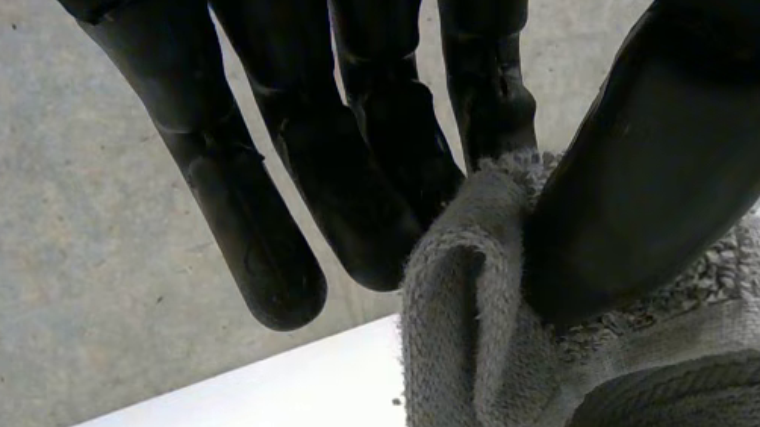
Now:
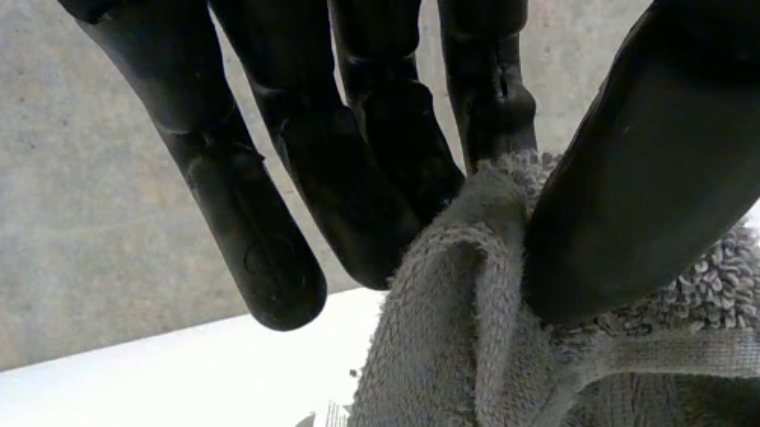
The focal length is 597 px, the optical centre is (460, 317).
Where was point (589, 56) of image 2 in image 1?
hidden
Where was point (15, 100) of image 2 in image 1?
out of view
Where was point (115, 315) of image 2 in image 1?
[2, 419]
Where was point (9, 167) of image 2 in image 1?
out of view
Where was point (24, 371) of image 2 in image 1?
out of view
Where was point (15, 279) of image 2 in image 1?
out of view
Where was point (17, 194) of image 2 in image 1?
out of view
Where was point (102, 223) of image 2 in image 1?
out of view
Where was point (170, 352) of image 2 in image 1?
out of view
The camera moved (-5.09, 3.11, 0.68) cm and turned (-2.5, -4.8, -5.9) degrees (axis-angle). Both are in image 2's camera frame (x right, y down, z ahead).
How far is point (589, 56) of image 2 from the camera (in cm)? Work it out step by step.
Same point in image 1: hidden, so can't triangulate
Estimated depth ≈ 75.7 cm
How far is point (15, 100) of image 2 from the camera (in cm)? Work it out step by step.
Same point in image 1: out of view, so can't triangulate
Estimated depth ≈ 53.0 cm
